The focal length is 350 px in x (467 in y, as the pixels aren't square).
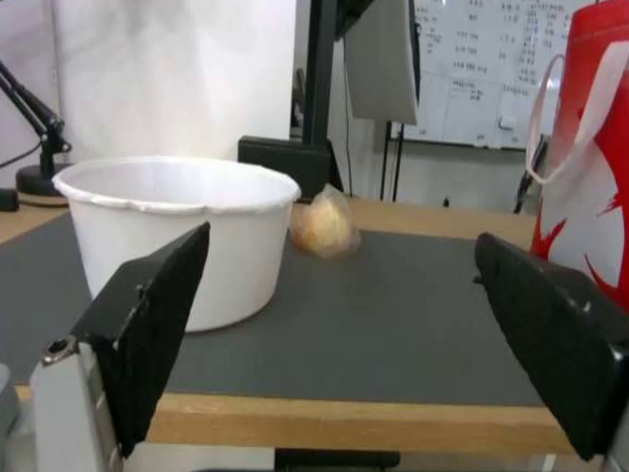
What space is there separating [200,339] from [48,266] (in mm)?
222

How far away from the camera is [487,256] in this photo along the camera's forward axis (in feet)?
0.397

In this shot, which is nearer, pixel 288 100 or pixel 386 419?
pixel 386 419

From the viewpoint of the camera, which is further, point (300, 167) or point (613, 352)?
point (300, 167)

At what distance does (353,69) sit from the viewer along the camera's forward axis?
2.028 metres

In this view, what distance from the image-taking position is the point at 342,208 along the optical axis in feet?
1.705

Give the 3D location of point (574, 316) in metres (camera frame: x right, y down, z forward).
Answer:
(0.064, 0.015, 0.084)

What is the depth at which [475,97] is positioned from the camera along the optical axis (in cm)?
283.1

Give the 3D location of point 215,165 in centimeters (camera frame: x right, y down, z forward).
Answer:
(-13.4, -7.1, 47.2)

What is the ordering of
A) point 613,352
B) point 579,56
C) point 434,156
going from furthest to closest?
point 434,156
point 579,56
point 613,352

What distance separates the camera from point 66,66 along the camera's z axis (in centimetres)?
80.2

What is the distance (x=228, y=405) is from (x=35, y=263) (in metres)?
0.300

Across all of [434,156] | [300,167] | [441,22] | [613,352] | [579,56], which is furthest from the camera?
[434,156]

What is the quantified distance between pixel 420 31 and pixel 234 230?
109.48 inches

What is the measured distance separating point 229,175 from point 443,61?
2.715 metres

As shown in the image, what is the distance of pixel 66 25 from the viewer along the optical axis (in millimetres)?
785

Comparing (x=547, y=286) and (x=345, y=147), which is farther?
(x=345, y=147)

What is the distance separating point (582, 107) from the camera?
1.431 ft

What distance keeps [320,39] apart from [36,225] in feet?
2.383

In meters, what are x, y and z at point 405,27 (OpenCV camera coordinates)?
(0.434, -0.744, 1.664)

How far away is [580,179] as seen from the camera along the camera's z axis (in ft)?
1.486

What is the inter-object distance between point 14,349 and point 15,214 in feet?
1.144

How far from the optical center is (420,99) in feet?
9.191
